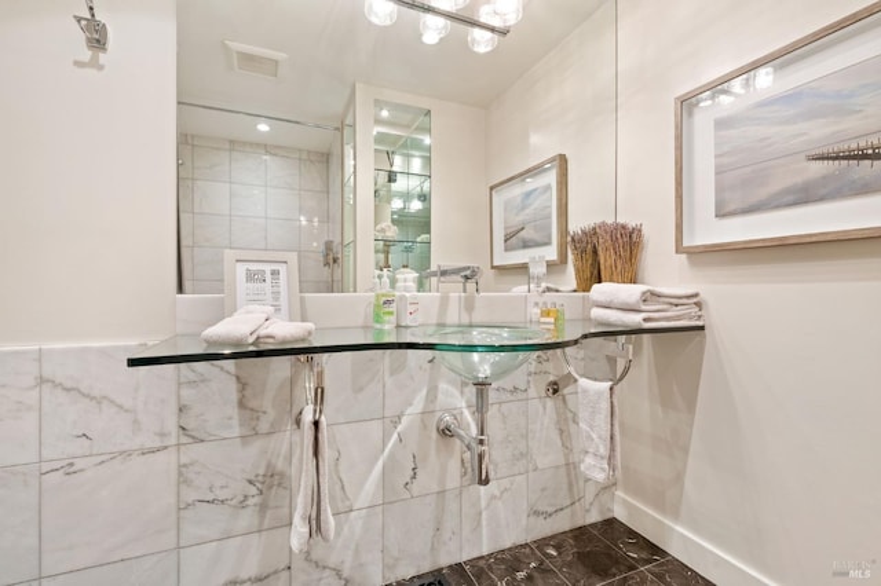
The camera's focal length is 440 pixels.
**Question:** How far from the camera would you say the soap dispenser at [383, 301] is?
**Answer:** Maybe 1.42 m.

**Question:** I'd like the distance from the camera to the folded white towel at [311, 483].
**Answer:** Close to 1.23 m.

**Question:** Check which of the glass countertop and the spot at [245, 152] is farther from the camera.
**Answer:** The more distant is the spot at [245, 152].

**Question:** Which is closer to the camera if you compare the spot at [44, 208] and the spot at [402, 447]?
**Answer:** The closer one is the spot at [44, 208].

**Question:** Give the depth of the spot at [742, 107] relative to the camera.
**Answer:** Approximately 1.44 m.

